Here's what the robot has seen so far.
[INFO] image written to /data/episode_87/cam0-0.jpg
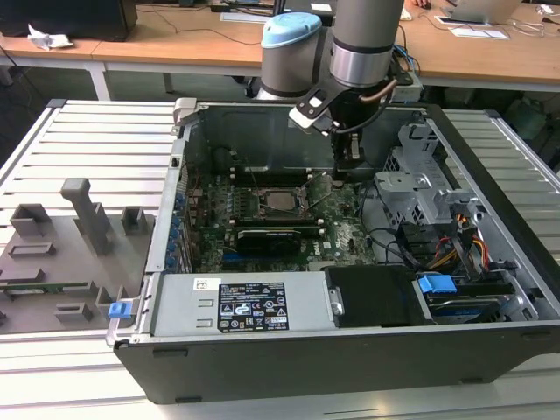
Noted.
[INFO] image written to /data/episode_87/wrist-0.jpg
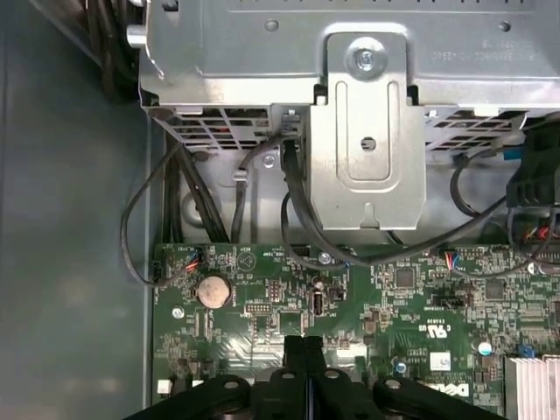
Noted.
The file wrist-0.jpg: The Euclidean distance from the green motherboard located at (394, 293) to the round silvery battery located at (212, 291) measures 12 cm.
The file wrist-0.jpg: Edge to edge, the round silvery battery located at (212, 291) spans 2 cm.
